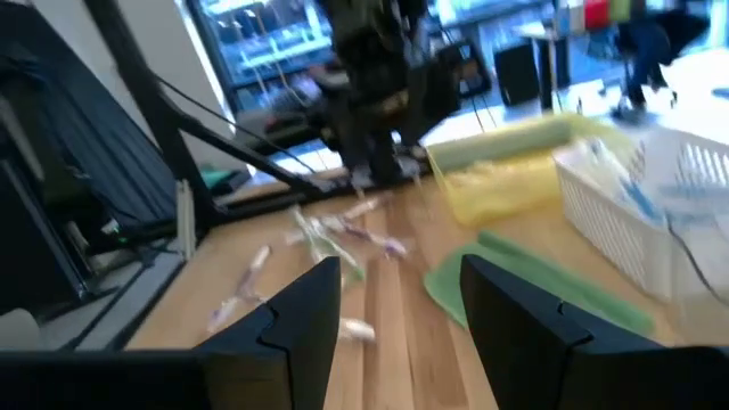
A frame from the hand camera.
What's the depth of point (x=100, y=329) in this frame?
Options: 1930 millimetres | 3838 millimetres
1930 millimetres
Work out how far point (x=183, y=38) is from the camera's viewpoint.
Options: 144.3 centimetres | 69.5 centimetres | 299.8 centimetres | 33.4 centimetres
299.8 centimetres
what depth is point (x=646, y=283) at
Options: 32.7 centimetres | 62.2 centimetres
32.7 centimetres
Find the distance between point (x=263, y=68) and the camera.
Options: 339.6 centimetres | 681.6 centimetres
339.6 centimetres
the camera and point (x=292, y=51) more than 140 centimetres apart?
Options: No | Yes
Yes
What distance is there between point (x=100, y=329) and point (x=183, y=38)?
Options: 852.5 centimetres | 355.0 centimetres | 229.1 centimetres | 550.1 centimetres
229.1 centimetres
